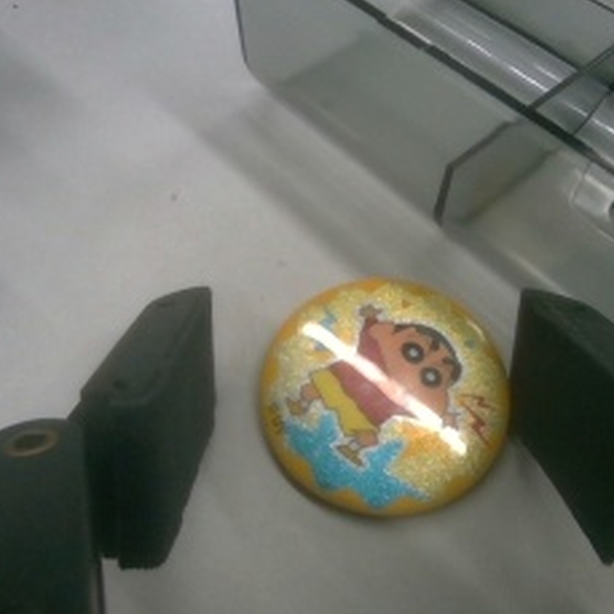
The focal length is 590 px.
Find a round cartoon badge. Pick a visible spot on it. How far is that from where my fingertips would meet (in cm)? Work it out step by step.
Where the fingertips would meet: at (358, 326), depth ≈ 11.2 cm
Round cartoon badge: at (387, 403), depth ≈ 9.9 cm
Ahead = object depth − fingertip depth = 9.9 − 11.2 = -1.3 cm
Right of the fingertips ≈ 0.4 cm
Down from the fingertips ≈ 1.2 cm
Straight-line distance = √(ahead² + right² + down²) = √((-1.3)² + 0.4² + 1.2²) = 1.8 cm
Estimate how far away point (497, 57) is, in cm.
15.1
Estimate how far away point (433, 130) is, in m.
0.099
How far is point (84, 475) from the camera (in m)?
0.055
